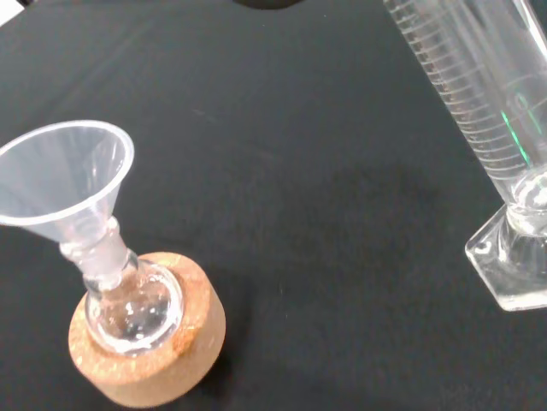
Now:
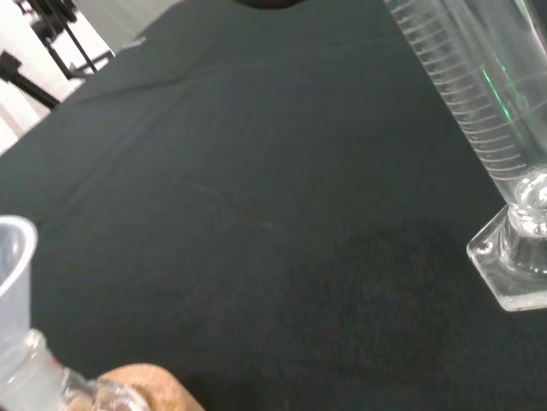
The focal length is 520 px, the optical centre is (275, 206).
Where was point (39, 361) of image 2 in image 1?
[112, 240]
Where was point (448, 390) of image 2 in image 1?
[408, 294]
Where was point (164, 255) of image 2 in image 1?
[165, 164]
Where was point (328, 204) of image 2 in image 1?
[319, 139]
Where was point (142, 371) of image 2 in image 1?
[169, 257]
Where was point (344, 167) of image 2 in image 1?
[334, 108]
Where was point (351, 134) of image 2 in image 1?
[342, 78]
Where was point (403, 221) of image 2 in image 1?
[384, 162]
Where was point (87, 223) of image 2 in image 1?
hidden
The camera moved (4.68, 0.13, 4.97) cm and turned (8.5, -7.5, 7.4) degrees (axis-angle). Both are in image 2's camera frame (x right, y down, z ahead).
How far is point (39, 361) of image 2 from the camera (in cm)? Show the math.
In image 1: (112, 240)
Lens distortion: small
Corrected for the turn = (112, 240) rotated by (-8.5, 7.5, -7.4) degrees = (192, 333)
Shift in x = 192 - 39 = 153 px
Pixels from centre = 192 - 275 = -83 px
Depth = (focal length * move right - pixels from centre * move ahead) / shift = (520 * 4.68 - (-83) * 4.97) / 153 = (2433.6 - (-412.51)) / 153 = 2846.11 / 153 = 18.6 cm
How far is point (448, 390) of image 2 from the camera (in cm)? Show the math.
In image 1: (408, 294)
Lens distortion: small
Corrected for the turn = (408, 294) rotated by (-8.5, 7.5, -7.4) degrees = (506, 358)
Shift in x = 506 - 448 = 58 px
Pixels from centre = 506 - 275 = 231 px
Depth = (focal length * move right - pixels from centre * move ahead) / shift = (520 * 4.68 - 231 * 4.97) / 58 = (2433.6 - 1148.07) / 58 = 1285.53 / 58 = 22.2 cm
